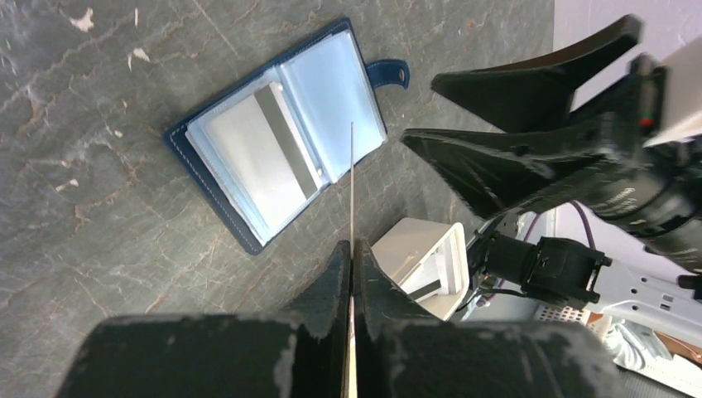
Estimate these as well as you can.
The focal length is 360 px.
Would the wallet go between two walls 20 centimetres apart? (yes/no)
yes
